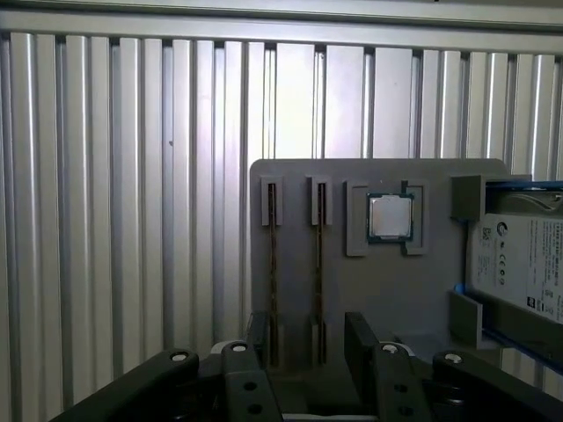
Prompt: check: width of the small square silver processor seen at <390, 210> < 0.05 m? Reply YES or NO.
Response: YES

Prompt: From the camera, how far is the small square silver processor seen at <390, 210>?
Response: Around 0.262 m.

